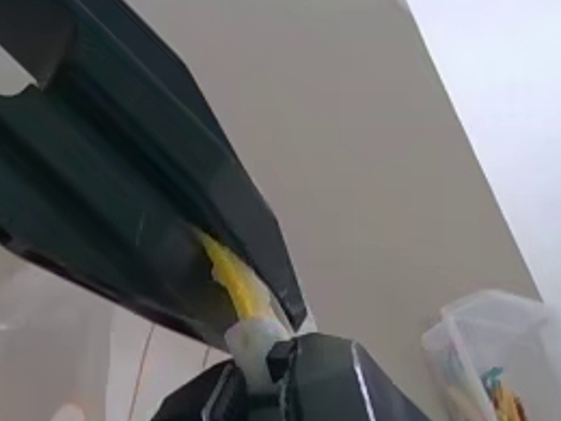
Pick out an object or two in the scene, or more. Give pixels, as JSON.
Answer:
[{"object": "clear square tub", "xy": [525, 381]}]

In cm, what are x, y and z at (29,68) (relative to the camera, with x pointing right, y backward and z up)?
(-3.5, -11.9, 2.0)

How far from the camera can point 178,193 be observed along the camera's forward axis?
0.108 m

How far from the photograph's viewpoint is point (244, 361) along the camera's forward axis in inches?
3.47

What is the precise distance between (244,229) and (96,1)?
3.6cm

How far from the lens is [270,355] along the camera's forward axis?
8.7 centimetres

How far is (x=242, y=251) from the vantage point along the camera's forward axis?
0.356ft

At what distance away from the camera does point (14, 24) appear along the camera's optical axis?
11.7cm

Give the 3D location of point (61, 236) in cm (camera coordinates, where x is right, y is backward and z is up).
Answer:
(-2.8, -10.8, -0.3)

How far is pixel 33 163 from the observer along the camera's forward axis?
10.7 centimetres

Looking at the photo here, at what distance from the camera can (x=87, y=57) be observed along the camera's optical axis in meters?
0.110

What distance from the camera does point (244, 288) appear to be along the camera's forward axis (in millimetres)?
105

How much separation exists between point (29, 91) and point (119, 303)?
3.0 centimetres

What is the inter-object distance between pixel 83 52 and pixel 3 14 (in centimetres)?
1.6
